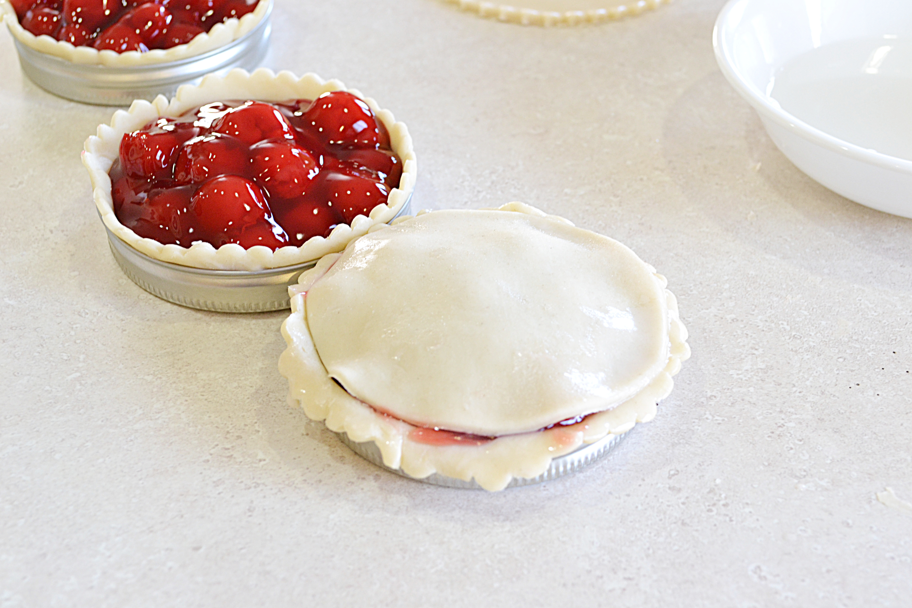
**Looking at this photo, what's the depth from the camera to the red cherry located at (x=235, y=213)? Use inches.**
14.7 in, roughly.

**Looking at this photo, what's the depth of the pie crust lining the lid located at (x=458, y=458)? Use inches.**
12.9 in, roughly.

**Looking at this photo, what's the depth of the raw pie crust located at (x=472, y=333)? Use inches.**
13.3 in, roughly.

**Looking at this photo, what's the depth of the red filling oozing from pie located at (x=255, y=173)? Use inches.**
15.1 in, roughly.

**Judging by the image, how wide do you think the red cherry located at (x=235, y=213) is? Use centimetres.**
Close to 2.1 cm.

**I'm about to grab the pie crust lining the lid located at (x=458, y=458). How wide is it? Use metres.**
roughly 0.092 m

